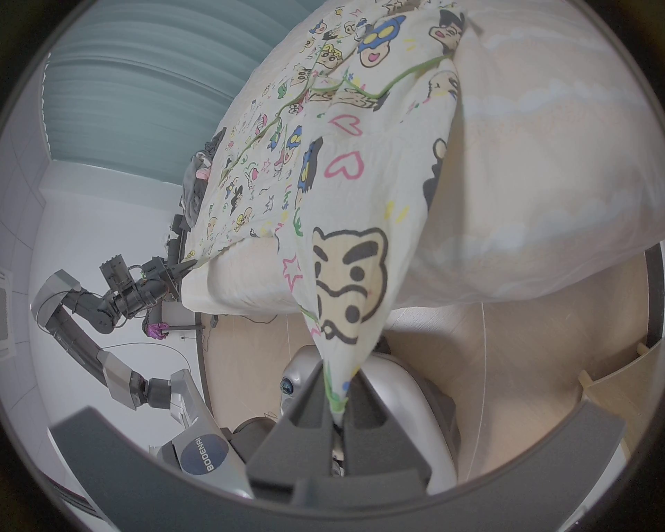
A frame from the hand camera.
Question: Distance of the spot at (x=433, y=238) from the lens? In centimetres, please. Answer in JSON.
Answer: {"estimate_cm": 9.8}

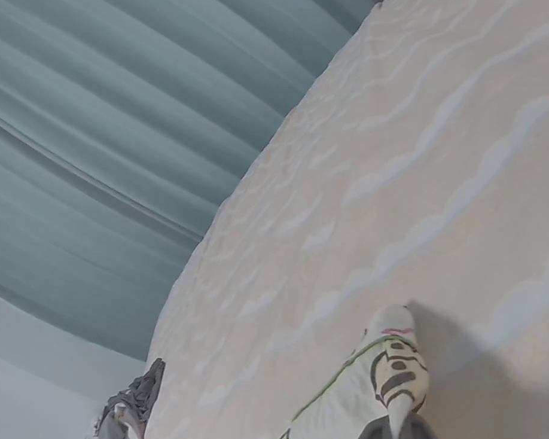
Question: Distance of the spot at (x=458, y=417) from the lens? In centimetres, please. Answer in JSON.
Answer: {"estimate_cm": 8.4}

